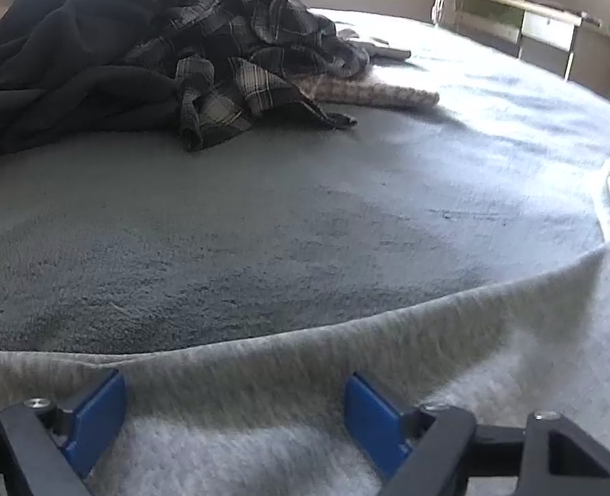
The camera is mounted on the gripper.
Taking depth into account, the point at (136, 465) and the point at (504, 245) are 229 mm apart.
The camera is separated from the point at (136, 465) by 119 mm.
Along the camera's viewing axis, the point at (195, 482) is 118 mm out.
